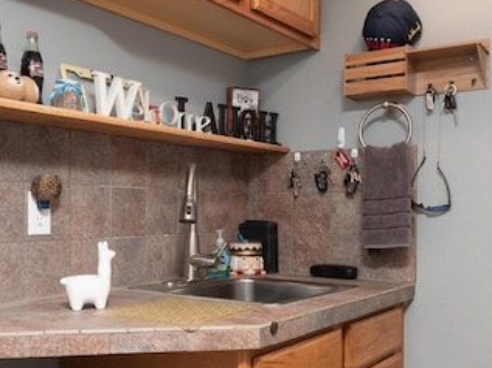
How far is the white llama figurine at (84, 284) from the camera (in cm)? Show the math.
Edge pixels: (101, 240), (101, 310)
Real span ≈ 18.6 cm
Apparent span = 310 − 240 = 70 px
Focal length ≈ 560 px
Distance from the camera = focal length × real span / apparent span = 560 × 18.6 / 70 = 148.8 cm
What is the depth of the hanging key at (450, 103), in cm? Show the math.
Edge pixels: (454, 81), (454, 120)
Real span ≈ 14.3 cm
Apparent span = 120 − 81 = 39 px
Distance from the camera = focal length × real span / apparent span = 560 × 14.3 / 39 = 205.3 cm
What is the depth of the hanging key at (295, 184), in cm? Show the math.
Edge pixels: (292, 167), (296, 198)
Real span ≈ 13.4 cm
Apparent span = √((296 − 292)² + (198 − 167)²) = 31 px
Distance from the camera = focal length × real span / apparent span = 560 × 13.4 / 31 = 242.1 cm
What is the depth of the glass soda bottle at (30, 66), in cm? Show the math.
Edge pixels: (37, 32), (37, 102)
Real span ≈ 18.6 cm
Apparent span = 102 − 32 = 70 px
Distance from the camera = focal length × real span / apparent span = 560 × 18.6 / 70 = 148.8 cm
